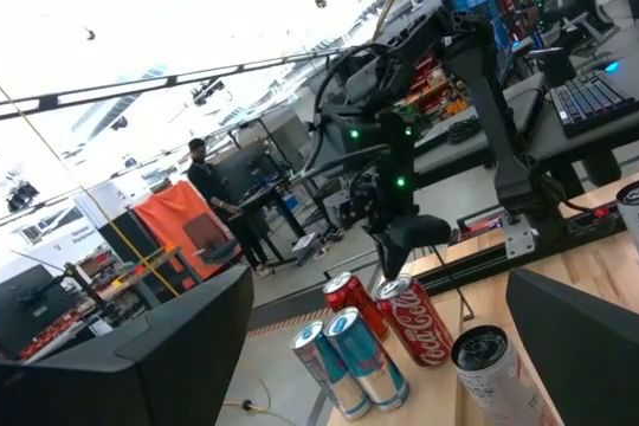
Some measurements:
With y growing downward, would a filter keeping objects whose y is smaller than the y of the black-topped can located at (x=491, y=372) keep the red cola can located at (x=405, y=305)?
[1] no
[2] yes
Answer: [2]
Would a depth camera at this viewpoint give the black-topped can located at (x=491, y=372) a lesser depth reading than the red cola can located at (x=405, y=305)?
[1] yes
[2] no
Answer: [1]
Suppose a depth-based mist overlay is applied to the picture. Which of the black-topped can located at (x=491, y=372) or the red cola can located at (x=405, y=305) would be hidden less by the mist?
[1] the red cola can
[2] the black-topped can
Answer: [2]
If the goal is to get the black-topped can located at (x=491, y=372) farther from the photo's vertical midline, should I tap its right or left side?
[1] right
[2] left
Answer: [2]
